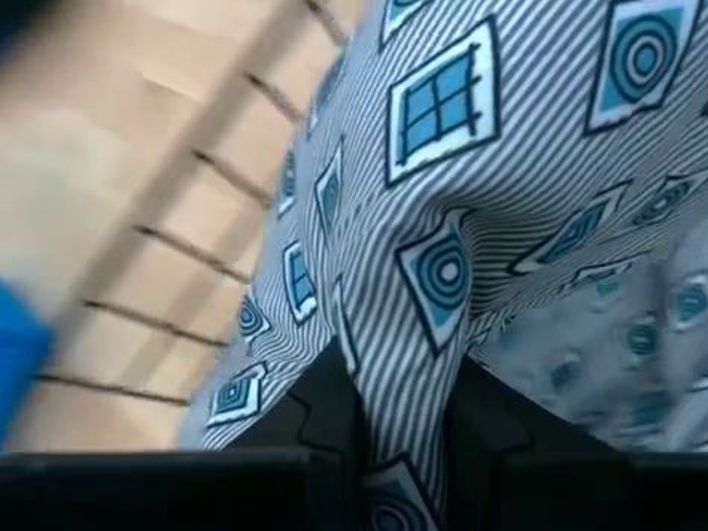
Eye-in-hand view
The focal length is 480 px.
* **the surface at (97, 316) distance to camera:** 338 millimeters
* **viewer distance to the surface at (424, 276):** 73 millimeters
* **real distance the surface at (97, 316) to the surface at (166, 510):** 346 millimeters
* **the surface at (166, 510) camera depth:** 36 millimeters
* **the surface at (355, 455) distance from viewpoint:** 71 millimeters
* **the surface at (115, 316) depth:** 330 millimeters
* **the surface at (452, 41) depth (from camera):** 73 millimeters
